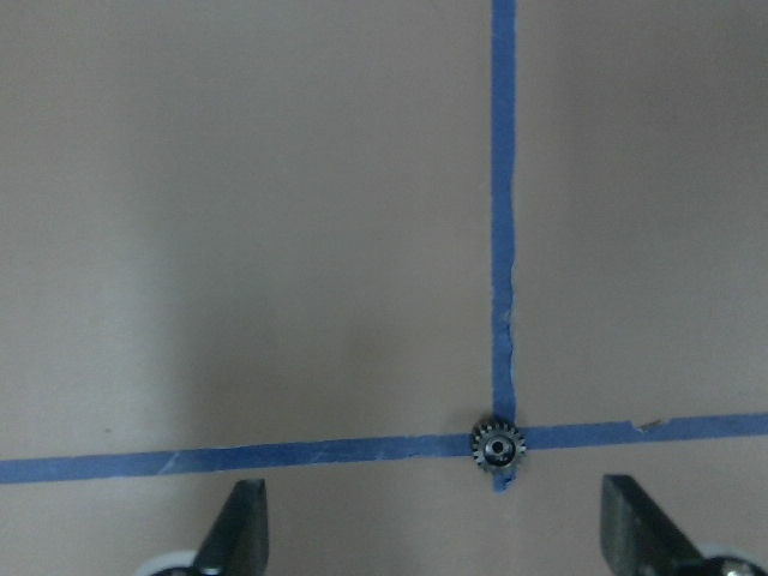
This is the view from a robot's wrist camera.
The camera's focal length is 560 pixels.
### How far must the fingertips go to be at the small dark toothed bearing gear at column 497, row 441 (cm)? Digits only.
6.5

